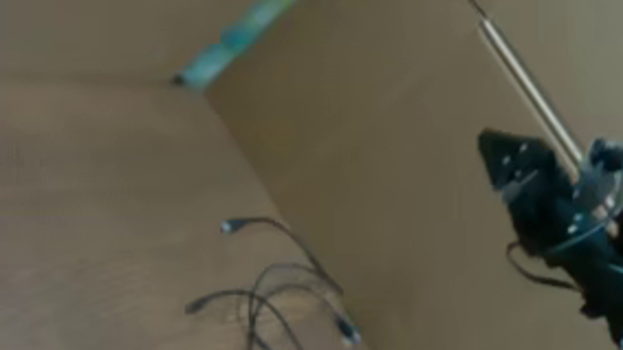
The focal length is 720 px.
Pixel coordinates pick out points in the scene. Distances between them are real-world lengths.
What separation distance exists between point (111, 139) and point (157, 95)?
160 millimetres

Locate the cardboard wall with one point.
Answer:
(454, 53)

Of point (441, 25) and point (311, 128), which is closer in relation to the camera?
point (441, 25)

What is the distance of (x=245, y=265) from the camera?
103.2 centimetres

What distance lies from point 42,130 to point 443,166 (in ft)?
1.712

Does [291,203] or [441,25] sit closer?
[441,25]

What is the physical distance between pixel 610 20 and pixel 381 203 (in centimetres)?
42.0

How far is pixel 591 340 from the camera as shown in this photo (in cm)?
94.7

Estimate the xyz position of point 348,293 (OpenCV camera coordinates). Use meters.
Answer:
(0.062, 0.189, 1.134)

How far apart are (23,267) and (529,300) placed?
2.104 feet

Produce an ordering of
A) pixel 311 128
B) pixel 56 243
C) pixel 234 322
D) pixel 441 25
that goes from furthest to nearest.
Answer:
pixel 311 128 → pixel 441 25 → pixel 234 322 → pixel 56 243

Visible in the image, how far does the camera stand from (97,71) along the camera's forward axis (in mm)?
1041

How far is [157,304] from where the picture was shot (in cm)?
86.5

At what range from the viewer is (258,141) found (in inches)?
47.11

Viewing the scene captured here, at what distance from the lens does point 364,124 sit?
1.097m

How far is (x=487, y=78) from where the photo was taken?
996mm

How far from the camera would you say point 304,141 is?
1152 mm

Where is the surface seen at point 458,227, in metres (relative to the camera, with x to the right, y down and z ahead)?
(0.218, 0.078, 1.033)
